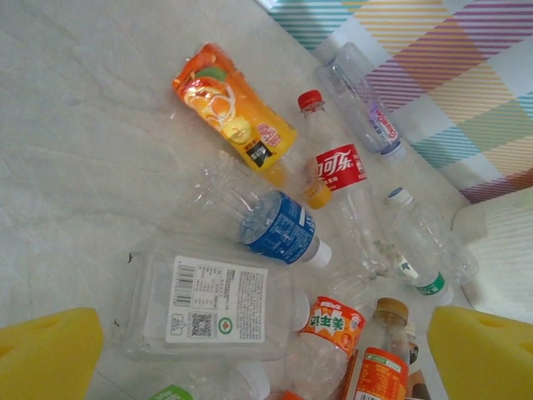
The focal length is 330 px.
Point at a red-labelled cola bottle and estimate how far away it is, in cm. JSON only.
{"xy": [337, 162], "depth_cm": 37.9}
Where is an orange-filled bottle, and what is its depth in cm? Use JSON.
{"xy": [233, 112], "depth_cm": 31.2}
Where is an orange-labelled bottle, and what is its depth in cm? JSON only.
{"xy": [333, 327], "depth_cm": 31.4}
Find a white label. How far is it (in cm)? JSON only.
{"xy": [212, 300], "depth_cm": 25.0}
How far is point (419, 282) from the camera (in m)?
0.443
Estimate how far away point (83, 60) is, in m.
0.292
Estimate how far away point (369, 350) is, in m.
0.352
